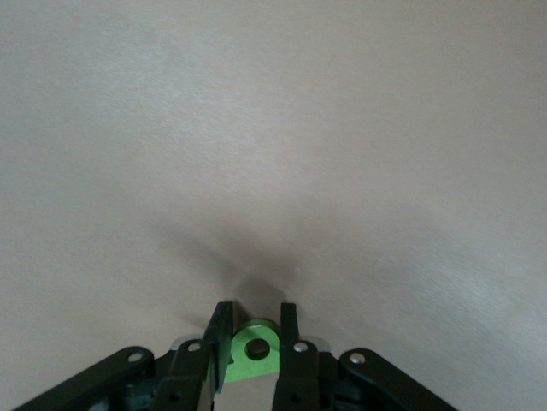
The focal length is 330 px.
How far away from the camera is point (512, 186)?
156mm

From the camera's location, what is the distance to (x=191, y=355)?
11.2 cm

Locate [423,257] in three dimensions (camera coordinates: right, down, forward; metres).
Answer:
(0.071, 0.023, 0.160)

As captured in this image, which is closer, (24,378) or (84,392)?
(84,392)

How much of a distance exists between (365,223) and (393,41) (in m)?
0.09

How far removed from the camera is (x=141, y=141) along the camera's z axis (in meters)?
0.16

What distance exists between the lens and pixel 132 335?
16.5cm

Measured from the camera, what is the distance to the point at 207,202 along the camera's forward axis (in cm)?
16.0

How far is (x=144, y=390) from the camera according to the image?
10.6 cm

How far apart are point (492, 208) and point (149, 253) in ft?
0.55

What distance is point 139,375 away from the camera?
0.10 meters

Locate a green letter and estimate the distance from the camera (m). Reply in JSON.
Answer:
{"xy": [253, 352], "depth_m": 0.154}

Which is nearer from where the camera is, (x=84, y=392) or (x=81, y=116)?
(x=84, y=392)

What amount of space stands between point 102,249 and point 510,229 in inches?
7.81

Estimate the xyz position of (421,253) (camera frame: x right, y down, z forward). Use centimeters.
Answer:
(7.0, 2.2, 16.0)

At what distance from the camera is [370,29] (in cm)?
15.2

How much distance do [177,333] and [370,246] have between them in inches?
4.12

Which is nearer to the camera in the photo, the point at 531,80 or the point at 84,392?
the point at 84,392
